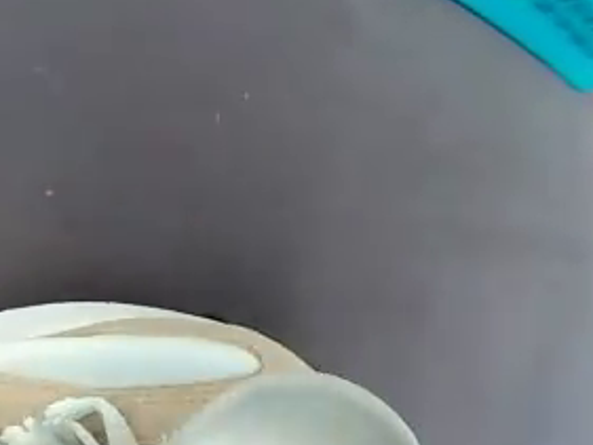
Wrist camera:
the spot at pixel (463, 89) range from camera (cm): 29.0
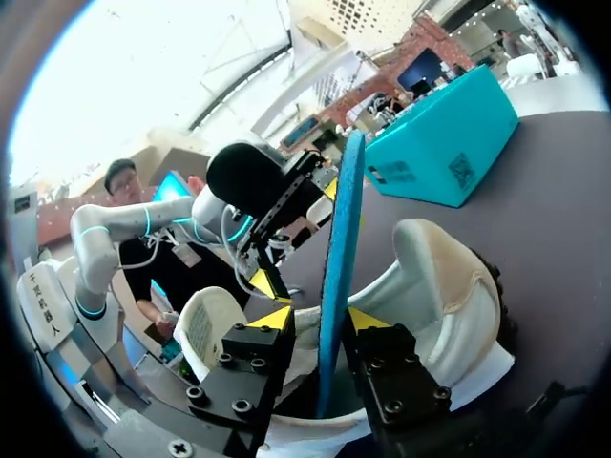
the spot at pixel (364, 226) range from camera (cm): 48.8
